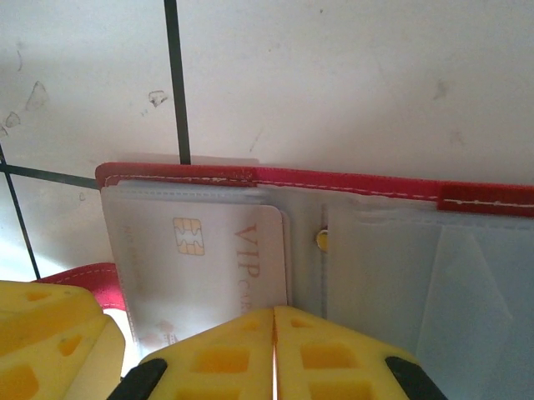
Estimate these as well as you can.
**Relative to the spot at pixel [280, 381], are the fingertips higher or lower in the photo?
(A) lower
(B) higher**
(B) higher

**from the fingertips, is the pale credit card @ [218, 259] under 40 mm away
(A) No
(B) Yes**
(B) Yes

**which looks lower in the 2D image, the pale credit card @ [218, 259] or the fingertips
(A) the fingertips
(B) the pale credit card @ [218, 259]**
(A) the fingertips

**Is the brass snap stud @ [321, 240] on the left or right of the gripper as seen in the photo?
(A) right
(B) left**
(A) right

